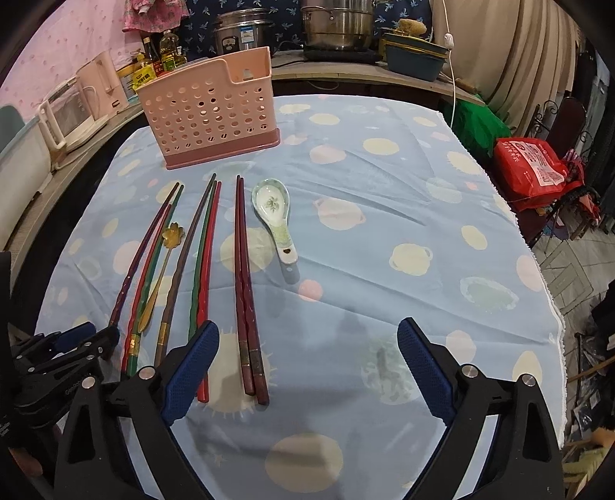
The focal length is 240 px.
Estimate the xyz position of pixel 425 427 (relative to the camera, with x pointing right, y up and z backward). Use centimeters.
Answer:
(8.0, -11.7, -11.9)

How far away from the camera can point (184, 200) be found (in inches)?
10.15

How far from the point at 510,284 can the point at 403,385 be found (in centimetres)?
15.3

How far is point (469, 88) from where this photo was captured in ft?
1.700

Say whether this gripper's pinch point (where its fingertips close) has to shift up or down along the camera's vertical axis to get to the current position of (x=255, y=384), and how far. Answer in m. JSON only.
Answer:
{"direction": "down", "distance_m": 0.048}

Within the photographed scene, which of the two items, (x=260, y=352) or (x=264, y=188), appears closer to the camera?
(x=260, y=352)

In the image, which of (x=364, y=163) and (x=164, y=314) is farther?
(x=364, y=163)

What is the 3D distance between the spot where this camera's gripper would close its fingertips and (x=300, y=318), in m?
0.044

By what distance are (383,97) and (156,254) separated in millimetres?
799

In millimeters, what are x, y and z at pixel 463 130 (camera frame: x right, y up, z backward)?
(574, 475, -655)

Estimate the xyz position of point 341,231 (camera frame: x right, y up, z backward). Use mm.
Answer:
(29, 24, -215)

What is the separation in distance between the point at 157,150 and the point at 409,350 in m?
0.489

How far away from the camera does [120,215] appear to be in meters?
0.256

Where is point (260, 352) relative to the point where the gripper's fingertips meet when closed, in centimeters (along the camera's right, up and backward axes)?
(-3.5, -3.0, -2.8)

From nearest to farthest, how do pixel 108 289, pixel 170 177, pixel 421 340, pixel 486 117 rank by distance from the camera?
pixel 421 340
pixel 108 289
pixel 170 177
pixel 486 117

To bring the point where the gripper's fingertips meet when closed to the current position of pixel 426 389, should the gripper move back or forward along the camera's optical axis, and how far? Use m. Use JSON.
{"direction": "back", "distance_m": 0.054}

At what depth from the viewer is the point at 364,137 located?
0.316m

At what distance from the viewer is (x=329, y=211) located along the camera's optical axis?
229mm

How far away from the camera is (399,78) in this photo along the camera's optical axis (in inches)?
20.01

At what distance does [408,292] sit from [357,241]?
63 mm

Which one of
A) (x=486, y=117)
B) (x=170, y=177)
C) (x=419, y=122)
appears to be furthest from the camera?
(x=486, y=117)

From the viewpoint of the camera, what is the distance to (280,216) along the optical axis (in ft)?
0.739

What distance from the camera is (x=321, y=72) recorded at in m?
0.513

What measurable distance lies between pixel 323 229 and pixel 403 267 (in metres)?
0.080

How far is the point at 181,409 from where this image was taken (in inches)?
2.45

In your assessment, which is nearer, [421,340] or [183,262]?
[421,340]

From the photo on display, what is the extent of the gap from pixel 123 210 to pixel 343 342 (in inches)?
13.15
